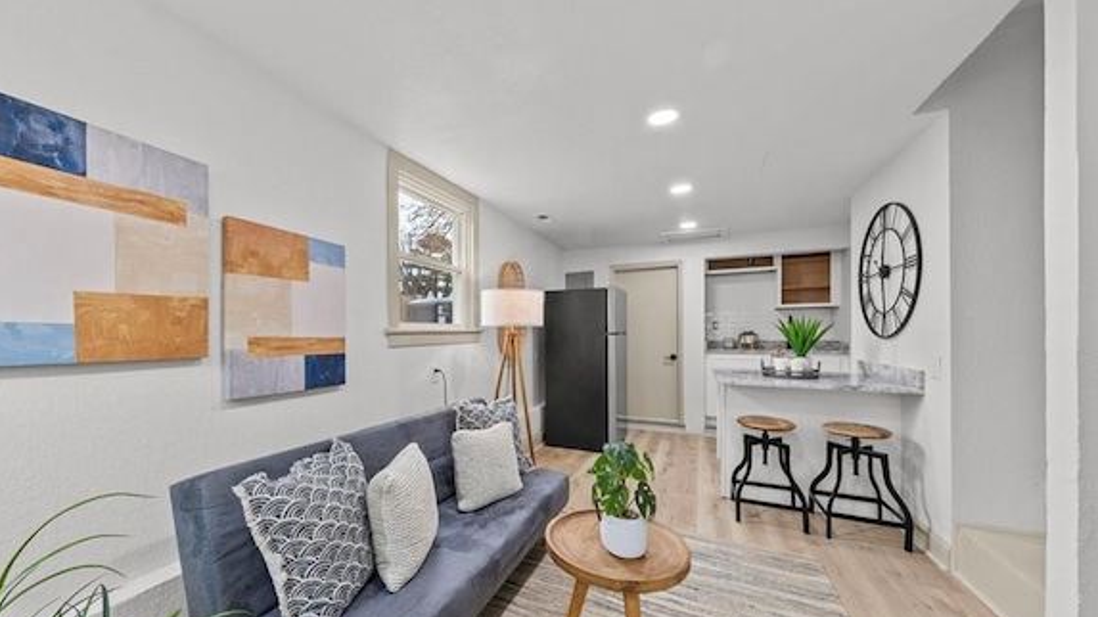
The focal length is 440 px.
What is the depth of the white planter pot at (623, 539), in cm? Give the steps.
Opposite edges: (599, 537), (648, 537)
Real size ≈ 16.6 cm
Apparent size = 648 - 599 = 49 px
Distance from the camera = focal length × real size / apparent size = 440 × 16.6 / 49 = 149.1 cm
